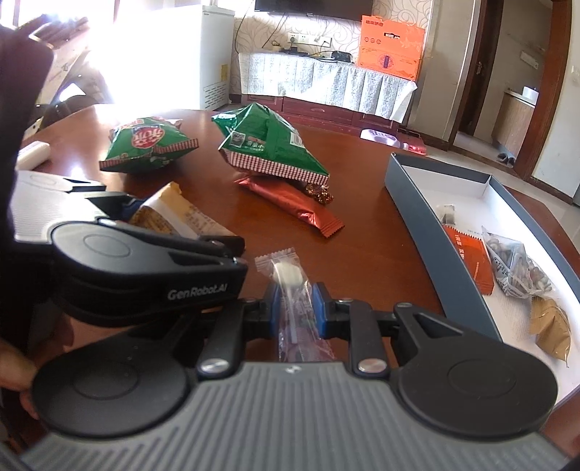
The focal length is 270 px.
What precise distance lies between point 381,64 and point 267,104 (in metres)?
0.903

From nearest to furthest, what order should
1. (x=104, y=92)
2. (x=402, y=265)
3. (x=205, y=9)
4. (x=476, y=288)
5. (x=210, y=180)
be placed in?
(x=476, y=288), (x=402, y=265), (x=210, y=180), (x=104, y=92), (x=205, y=9)

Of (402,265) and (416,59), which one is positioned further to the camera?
(416,59)

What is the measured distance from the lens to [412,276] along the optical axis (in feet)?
0.679

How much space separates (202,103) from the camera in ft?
6.057

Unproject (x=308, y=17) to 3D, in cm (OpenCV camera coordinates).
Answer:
(13.0, -173.4, 176.9)

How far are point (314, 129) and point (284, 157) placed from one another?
0.812 feet

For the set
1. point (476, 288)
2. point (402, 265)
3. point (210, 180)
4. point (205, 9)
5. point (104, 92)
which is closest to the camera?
point (476, 288)

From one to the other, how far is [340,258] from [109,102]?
5.110ft

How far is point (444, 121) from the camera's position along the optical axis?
1.948 meters

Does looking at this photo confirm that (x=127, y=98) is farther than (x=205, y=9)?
Yes

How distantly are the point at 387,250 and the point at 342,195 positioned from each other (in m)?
0.091

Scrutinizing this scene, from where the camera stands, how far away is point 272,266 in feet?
0.504

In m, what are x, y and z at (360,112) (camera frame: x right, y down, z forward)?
(0.484, -0.800, 1.764)

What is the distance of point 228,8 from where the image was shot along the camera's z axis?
1.837 metres

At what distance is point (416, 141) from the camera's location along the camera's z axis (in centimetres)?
193.8

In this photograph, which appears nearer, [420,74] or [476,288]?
[476,288]

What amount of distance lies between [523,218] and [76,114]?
977mm

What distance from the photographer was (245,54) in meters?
1.702

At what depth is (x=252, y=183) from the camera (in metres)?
0.277

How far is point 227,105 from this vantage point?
2234 mm

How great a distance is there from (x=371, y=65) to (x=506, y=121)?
244.0cm

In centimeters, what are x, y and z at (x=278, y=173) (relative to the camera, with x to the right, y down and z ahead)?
(-1.4, -5.2, 26.6)
